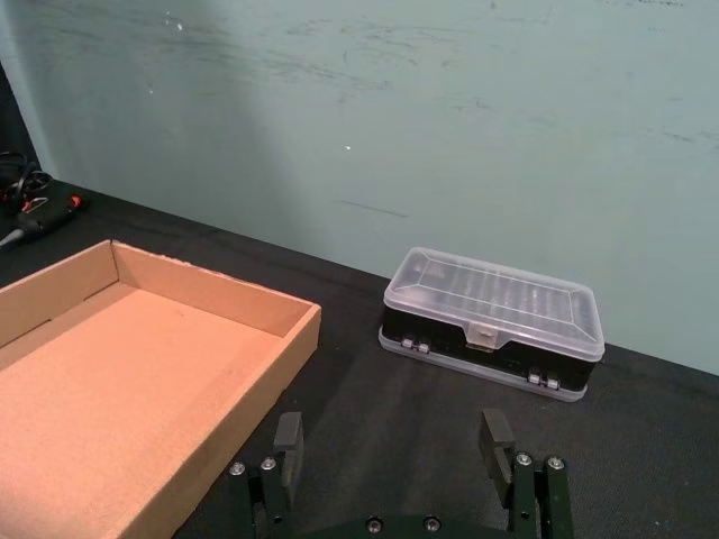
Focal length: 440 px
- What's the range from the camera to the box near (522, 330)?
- 30.4 cm.
